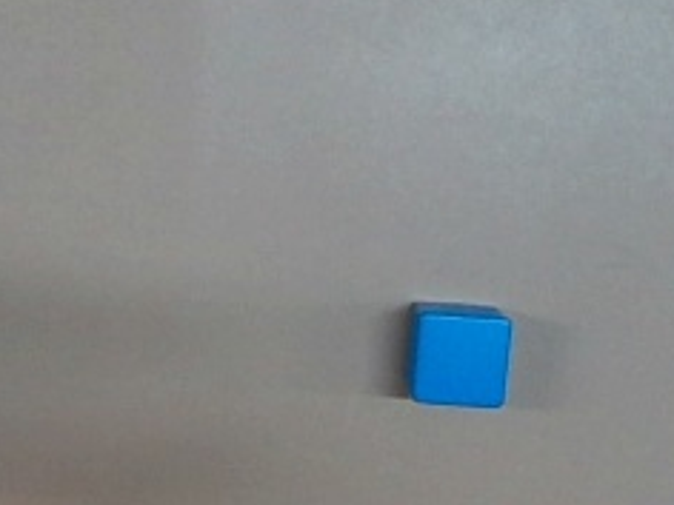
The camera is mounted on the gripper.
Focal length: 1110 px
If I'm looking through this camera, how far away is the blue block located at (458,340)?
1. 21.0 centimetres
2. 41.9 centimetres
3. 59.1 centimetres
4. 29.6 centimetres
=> 3.
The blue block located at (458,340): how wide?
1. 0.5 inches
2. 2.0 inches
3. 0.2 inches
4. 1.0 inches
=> 2.
